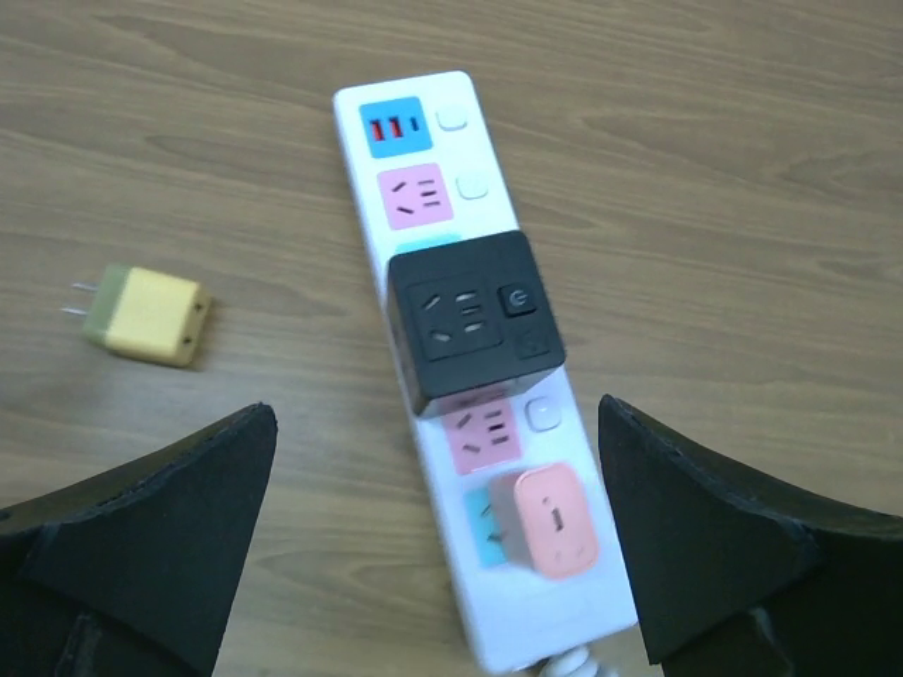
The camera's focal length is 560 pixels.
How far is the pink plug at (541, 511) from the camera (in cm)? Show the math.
Actual size: about 4.1 cm
Edges: (530, 470), (559, 578)
Apparent size = sqrt((559 - 530)^2 + (578 - 470)^2) = 112 px
Depth = focal length * actual size / apparent size = 560 * 4.1 / 112 = 20.5 cm
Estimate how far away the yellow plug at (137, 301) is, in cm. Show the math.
Actual size: about 4.2 cm
Edges: (124, 356), (146, 270)
Apparent size = sqrt((146 - 124)^2 + (356 - 270)^2) = 89 px
Depth = focal length * actual size / apparent size = 560 * 4.2 / 89 = 26.4 cm
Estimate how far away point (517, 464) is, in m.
0.26
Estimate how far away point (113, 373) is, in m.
0.28
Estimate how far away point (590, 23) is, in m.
0.37
